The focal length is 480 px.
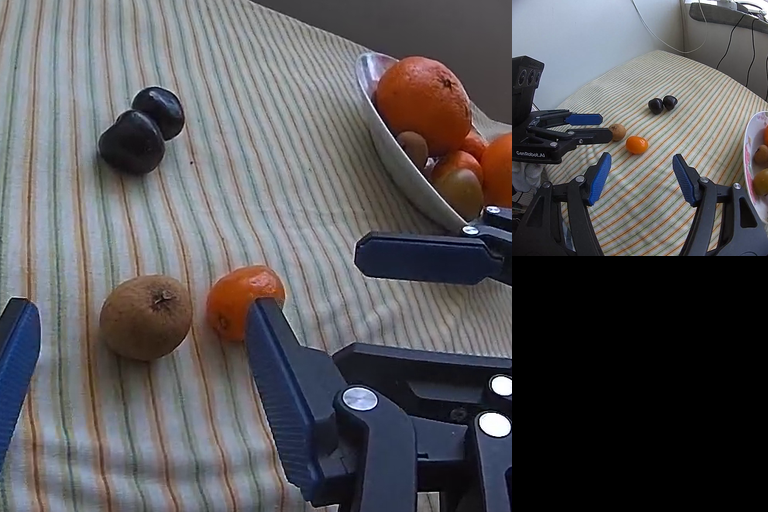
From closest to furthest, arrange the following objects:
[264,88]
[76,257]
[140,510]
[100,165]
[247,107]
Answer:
[140,510] < [76,257] < [100,165] < [247,107] < [264,88]

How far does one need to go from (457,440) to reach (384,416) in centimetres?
1.8

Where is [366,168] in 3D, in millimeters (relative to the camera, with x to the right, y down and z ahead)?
(71, -53, 292)

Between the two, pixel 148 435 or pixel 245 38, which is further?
pixel 245 38

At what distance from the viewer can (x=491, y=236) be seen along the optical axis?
0.179 m

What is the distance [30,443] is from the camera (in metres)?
0.110

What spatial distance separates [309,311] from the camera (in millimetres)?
195

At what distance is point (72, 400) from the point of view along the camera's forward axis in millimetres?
124

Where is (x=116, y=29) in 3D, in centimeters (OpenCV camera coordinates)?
(-7.4, -12.6, 23.4)

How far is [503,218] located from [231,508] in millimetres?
160

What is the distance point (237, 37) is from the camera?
0.297 metres

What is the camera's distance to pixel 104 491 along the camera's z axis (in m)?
0.114

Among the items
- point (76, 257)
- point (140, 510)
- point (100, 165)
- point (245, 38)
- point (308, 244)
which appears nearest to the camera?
point (140, 510)

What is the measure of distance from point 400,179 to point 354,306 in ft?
0.358

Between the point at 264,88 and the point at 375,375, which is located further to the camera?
the point at 264,88

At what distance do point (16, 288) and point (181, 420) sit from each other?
6.5 centimetres

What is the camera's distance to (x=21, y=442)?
0.109 meters

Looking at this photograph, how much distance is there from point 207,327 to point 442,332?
0.141m

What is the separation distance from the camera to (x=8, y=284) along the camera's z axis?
12.9cm

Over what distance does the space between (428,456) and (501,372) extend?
5.3cm

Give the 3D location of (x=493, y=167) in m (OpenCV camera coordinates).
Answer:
(0.165, -0.052, 0.292)

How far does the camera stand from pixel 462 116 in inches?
11.62

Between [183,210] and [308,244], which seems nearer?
[183,210]
